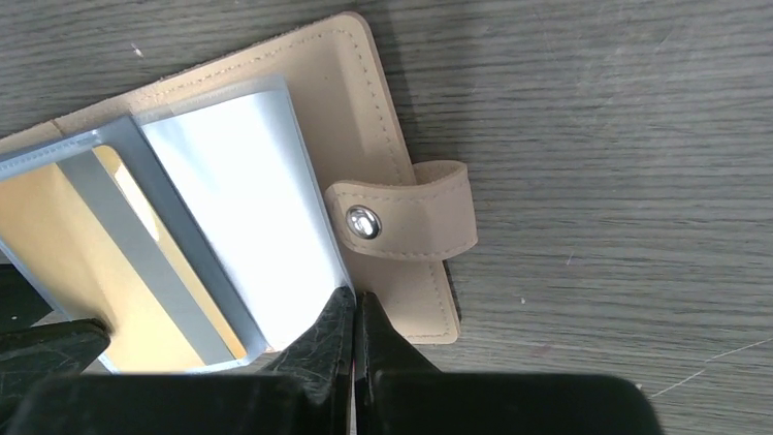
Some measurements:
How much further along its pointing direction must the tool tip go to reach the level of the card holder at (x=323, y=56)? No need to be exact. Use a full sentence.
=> Only counting the approach direction, the card holder at (x=323, y=56) is forward of the fingertip plane by 0.02 metres.
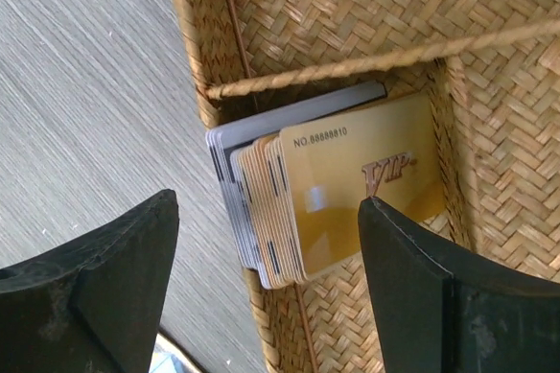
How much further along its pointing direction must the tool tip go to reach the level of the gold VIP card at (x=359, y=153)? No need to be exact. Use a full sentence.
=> Only counting the approach direction, the gold VIP card at (x=359, y=153) is forward of the fingertip plane by 0.02 metres.
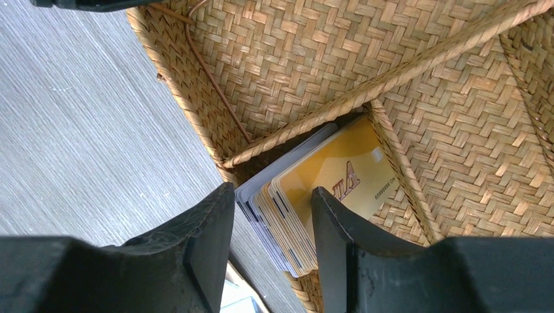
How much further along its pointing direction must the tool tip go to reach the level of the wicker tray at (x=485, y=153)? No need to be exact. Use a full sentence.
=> Only counting the approach direction, the wicker tray at (x=485, y=153) is forward of the fingertip plane by 0.04 metres.
